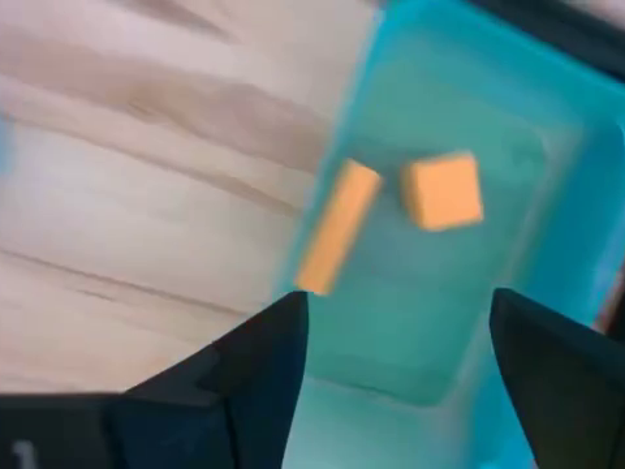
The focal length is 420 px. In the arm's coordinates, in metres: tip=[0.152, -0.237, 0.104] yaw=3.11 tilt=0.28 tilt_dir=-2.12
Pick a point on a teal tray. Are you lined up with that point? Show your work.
Teal tray: pixel (590, 196)
Going straight down, the gripper lands at: (348, 247)
Error right in the picture ~ 0.122 m
Error up in the picture ~ 0.028 m
Picture right, in the arm's axes = (cos(yaw), sin(yaw)) = (cos(3.11), sin(3.11)) = (-1.000, 0.032)
Picture up, in the arm's axes = (-sin(yaw), cos(yaw)) = (-0.032, -1.000)
Move = error right * picture right + error up * picture up = 0.122 * (-1.000, 0.032) + 0.028 * (-0.032, -1.000) = (-0.123, -0.024) m
New position = tip + move = (0.152, -0.237) + (-0.123, -0.024) = (0.029, -0.261) m
Length of the move = sqrt((-0.123)**2 + (-0.024)**2) = 0.125 m
Lined up (within 0.02 m)? 0.125 >= 0.02, so no
